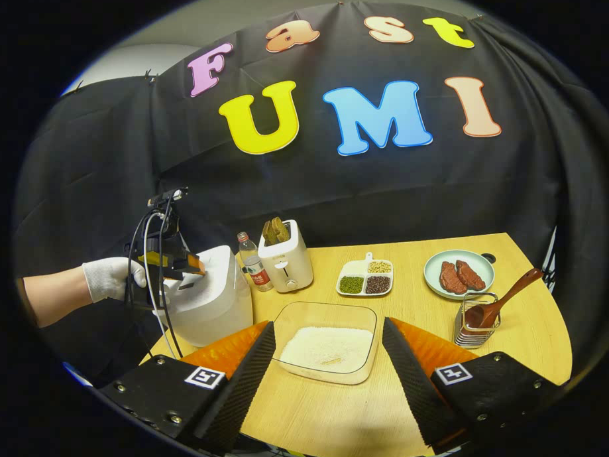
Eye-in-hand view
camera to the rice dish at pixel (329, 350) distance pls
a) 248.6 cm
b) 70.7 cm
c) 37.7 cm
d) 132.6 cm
c
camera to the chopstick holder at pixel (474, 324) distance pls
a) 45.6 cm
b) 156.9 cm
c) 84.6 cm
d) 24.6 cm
d
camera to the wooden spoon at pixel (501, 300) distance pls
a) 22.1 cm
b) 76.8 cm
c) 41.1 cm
a
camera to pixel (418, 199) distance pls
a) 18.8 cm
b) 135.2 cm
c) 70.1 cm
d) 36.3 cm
c
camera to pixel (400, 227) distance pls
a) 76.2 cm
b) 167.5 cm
a
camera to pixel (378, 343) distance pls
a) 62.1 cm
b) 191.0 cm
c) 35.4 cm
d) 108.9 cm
c
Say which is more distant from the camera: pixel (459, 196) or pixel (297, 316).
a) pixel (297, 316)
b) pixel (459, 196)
b
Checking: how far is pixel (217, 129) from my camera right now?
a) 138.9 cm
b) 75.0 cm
b
